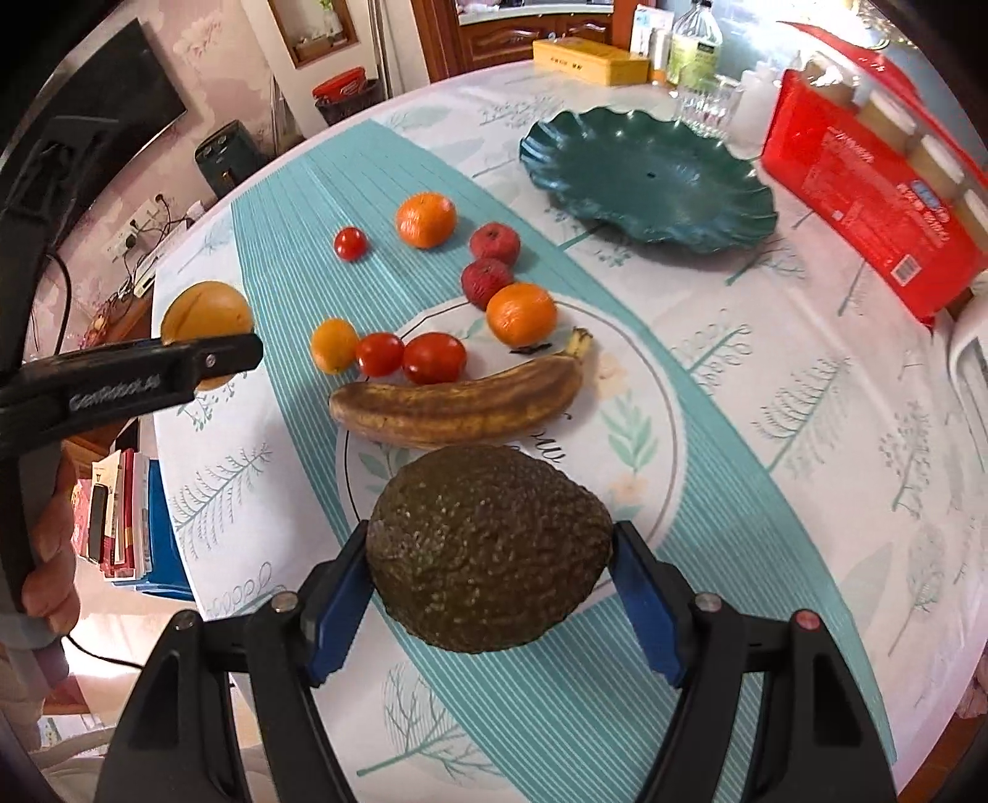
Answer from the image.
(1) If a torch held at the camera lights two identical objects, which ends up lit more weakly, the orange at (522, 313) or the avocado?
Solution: the orange
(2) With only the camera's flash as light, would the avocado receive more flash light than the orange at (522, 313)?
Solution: yes
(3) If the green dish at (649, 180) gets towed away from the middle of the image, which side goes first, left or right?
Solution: right
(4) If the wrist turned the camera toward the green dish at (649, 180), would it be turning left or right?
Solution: right
